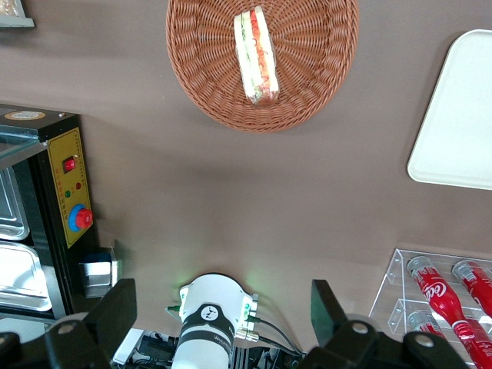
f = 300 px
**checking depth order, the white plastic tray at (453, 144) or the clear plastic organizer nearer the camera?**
the white plastic tray

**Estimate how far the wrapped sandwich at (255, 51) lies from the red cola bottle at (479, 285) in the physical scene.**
approximately 24.6 in

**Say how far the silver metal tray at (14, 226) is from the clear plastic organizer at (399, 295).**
approximately 34.1 in

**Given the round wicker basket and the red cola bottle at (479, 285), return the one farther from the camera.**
the red cola bottle

